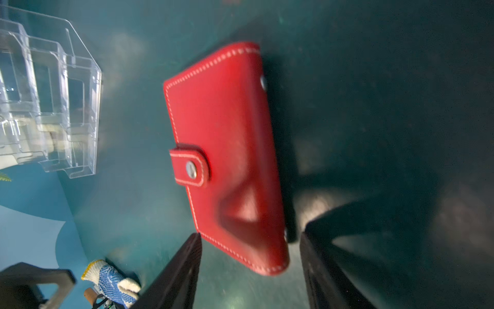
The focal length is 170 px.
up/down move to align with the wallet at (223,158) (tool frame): Up 43 mm
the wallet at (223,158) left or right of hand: Left
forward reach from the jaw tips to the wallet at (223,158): 16 mm
